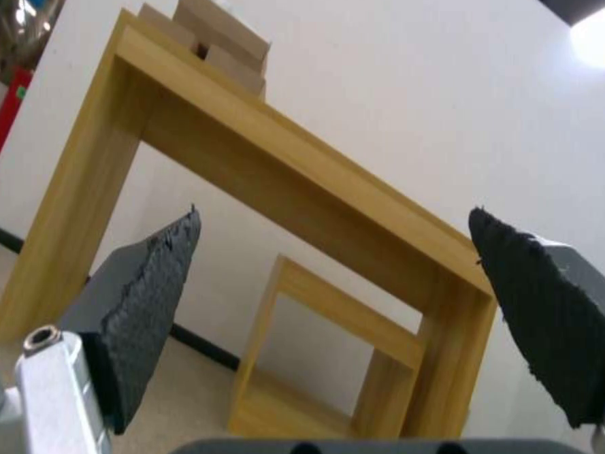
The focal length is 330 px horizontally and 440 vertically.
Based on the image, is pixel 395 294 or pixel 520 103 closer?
pixel 395 294

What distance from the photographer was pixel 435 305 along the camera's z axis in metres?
1.387

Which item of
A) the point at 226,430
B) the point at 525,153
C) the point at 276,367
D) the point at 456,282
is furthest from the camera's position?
the point at 525,153

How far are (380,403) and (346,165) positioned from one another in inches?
30.51

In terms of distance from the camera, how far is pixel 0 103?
165.5 cm

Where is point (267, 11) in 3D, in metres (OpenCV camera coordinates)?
(-0.175, -0.812, 1.643)

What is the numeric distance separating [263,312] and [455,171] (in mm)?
1217

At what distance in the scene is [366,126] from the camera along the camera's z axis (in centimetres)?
171.4

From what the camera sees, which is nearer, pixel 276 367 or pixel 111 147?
pixel 111 147

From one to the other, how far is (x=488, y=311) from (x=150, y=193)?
57.72 inches

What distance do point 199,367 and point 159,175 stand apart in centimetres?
69.3

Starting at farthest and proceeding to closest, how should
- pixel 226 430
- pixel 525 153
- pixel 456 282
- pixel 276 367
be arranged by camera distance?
pixel 525 153 → pixel 276 367 → pixel 456 282 → pixel 226 430

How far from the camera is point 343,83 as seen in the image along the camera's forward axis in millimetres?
1696

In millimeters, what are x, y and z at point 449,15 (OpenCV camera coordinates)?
(816, -880, 1785)

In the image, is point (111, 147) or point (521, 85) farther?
point (521, 85)

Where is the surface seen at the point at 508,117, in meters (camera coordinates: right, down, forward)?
(1.179, -0.470, 1.836)

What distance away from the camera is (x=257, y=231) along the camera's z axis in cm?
164.3

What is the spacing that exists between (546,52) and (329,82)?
1334 millimetres

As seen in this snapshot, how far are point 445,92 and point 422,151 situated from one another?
0.284m

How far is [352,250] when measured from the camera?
54.82 inches

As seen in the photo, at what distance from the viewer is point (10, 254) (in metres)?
1.400

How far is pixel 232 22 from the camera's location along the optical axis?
1.049 metres

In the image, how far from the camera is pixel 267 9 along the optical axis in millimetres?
1643
